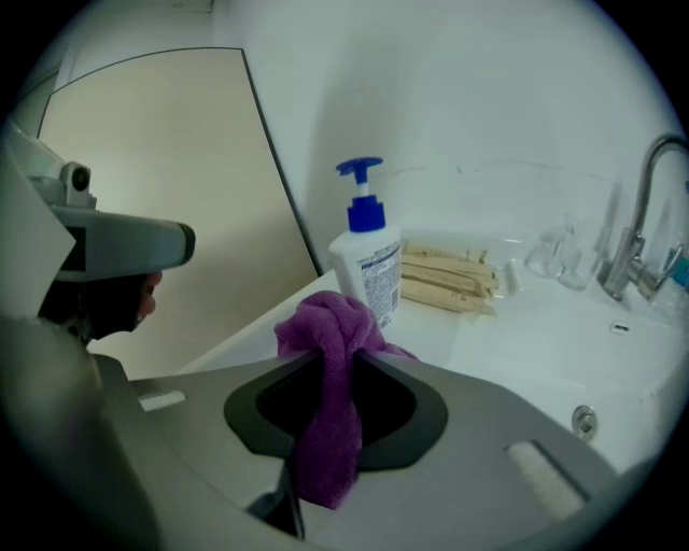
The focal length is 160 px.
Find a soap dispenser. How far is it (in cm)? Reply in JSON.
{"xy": [364, 255], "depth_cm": 12.0}
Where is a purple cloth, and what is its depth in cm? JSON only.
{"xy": [331, 322], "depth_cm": 10.4}
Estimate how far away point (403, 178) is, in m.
0.307
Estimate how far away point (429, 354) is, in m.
0.148
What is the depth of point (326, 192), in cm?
45.6
